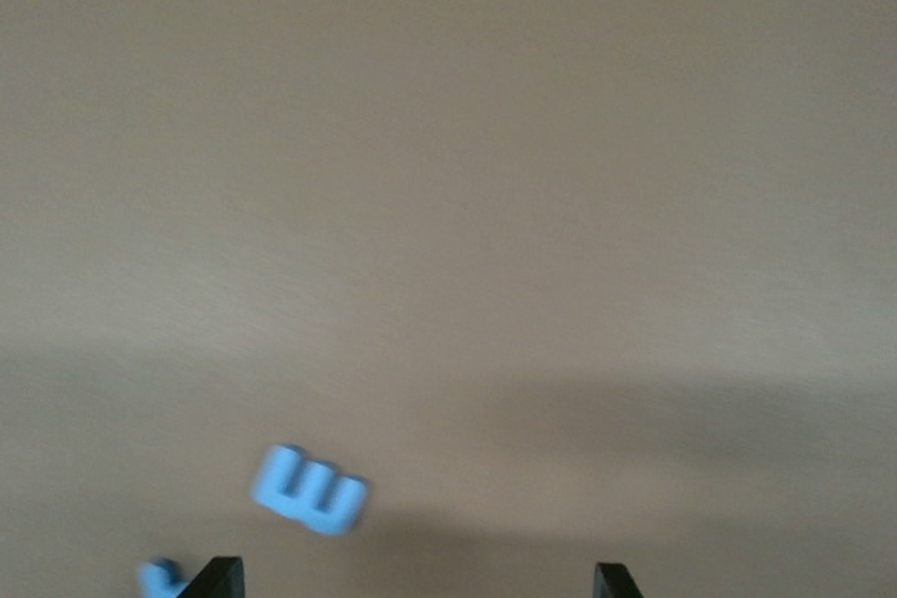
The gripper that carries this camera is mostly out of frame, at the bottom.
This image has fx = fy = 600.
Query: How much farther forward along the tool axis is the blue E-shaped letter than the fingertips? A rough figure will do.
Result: About 6 centimetres along the axis.
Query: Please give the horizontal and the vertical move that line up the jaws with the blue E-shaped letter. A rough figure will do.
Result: Move the gripper 5 centimetres left and 1 centimetre up.
